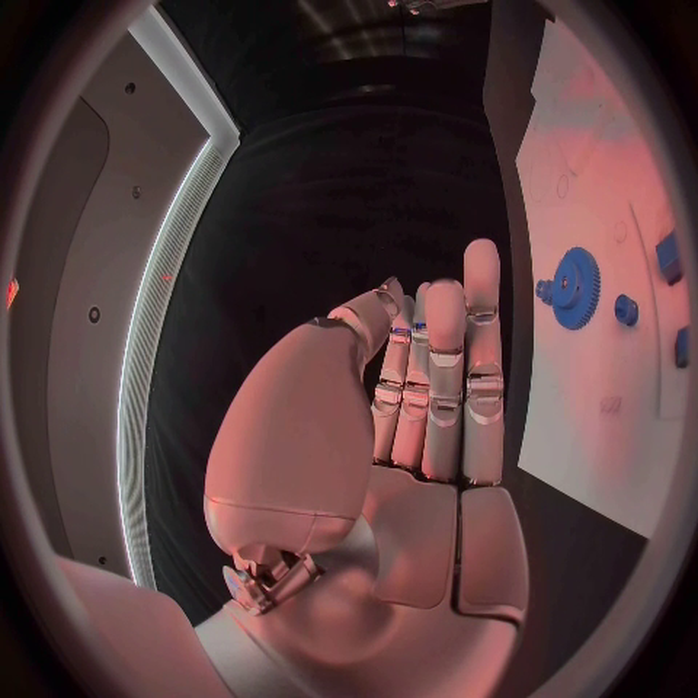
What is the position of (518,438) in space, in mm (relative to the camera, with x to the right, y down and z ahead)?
(207, 88, 185)

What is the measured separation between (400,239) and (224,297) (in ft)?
2.647

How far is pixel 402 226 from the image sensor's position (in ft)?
2.020

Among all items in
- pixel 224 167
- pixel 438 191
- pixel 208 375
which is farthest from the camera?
pixel 224 167

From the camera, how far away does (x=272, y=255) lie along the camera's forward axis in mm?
765

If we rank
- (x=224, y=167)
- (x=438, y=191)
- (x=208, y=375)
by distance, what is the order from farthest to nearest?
(x=224, y=167) > (x=208, y=375) > (x=438, y=191)

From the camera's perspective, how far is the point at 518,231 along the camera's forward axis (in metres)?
0.216

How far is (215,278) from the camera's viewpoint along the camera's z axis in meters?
0.873

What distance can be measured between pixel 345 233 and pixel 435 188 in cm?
36.8

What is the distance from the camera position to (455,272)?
1.768ft

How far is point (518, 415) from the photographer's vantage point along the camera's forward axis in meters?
0.198

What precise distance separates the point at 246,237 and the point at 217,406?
0.660 meters

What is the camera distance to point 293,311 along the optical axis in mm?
687

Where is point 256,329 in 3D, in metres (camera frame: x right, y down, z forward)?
(-0.377, -0.066, 0.731)

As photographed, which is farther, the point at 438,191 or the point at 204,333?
the point at 204,333

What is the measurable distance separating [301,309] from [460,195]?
66.7 centimetres

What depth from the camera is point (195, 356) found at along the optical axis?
33.05 inches

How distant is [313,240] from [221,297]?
0.517 meters

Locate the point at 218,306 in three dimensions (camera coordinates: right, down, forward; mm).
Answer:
(-647, -172, 830)

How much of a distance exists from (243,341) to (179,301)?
2.386ft

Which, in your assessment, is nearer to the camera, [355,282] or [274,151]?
[355,282]

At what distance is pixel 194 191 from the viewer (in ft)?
3.220

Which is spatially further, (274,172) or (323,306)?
(274,172)
